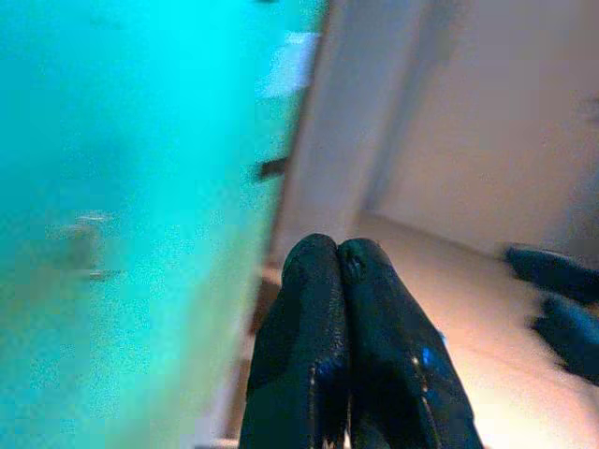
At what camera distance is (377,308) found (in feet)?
0.215

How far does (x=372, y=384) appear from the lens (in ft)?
0.197

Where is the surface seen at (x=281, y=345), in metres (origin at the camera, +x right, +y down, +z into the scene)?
(-0.003, 0.020, 0.062)

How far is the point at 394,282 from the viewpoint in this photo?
7.2cm

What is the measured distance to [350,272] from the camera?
0.077 metres

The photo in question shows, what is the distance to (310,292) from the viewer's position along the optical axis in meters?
0.070

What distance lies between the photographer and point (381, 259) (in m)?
0.079

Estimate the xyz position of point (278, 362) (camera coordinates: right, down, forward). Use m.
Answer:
(-0.003, 0.022, 0.060)

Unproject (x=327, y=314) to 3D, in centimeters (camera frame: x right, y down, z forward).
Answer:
(0.5, 1.5, 6.5)

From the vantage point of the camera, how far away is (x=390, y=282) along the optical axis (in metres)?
0.071

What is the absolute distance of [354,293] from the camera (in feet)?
0.235

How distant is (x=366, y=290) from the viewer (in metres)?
0.070
